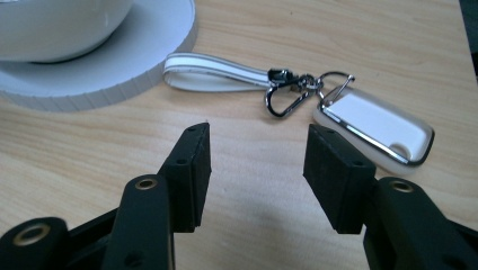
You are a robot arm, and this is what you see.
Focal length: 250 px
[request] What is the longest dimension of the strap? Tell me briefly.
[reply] 7.0 cm or so.
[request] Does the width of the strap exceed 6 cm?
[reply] no
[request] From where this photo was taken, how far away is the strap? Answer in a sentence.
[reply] It's roughly 15.7 cm from the lens.
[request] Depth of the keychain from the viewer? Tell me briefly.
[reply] Looks like 14.6 cm.
